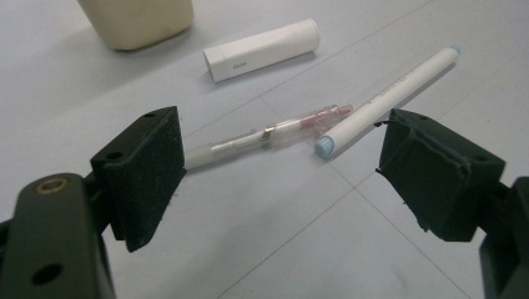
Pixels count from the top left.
Prompt: What horizontal direction, left or right, takes the white pen at (386, 94) to the short stick at (262, 50) in this picture?
Response: left

Prompt: Is the short stick at (262, 50) too wide to fit in the gripper, which opens to 5.5 centimeters?
Response: No

